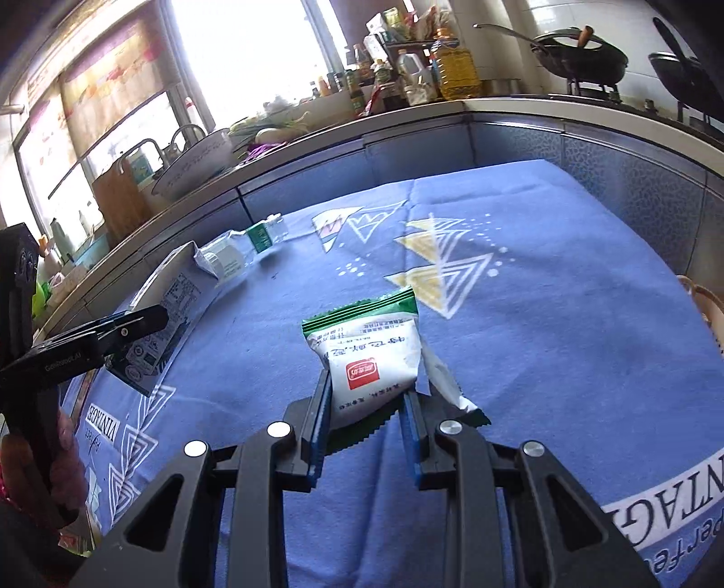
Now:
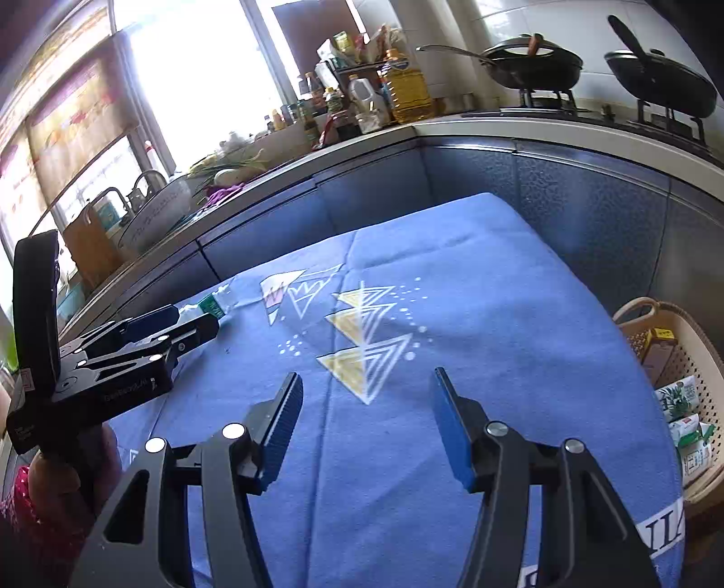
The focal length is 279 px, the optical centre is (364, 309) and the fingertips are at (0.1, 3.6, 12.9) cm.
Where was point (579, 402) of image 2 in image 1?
[657, 326]
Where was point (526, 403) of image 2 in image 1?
[611, 320]
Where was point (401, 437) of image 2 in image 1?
[490, 350]
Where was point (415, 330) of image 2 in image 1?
[496, 251]
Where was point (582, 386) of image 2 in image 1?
[655, 312]
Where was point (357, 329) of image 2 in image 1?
[432, 249]
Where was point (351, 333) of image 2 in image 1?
[426, 252]
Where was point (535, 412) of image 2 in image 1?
[619, 330]
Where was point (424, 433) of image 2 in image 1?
[517, 345]
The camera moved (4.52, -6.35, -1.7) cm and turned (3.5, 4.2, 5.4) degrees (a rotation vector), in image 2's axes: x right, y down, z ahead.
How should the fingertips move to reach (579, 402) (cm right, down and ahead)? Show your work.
Match in image 1: (657, 326)
Lens distortion: too large to triangulate
Depth ~ 13.9 cm
Right of the camera ~ 14.6 cm
Down from the camera ~ 6.4 cm
From the fingertips = (right, down, depth) - fingertips = (14.6, 6.4, 13.9) - (0.1, 3.6, 12.9) = (14.5, 2.8, 1.0) cm
Between the fingers? no
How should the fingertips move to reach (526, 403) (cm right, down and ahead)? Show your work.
Match in image 1: (611, 320)
Lens distortion: too large to triangulate
Depth ~ 15.9 cm
Right of the camera ~ 11.1 cm
Down from the camera ~ 6.5 cm
From the fingertips = (right, down, depth) - fingertips = (11.1, 6.5, 15.9) - (0.1, 3.6, 12.9) = (11.0, 2.9, 3.0) cm
Between the fingers? no
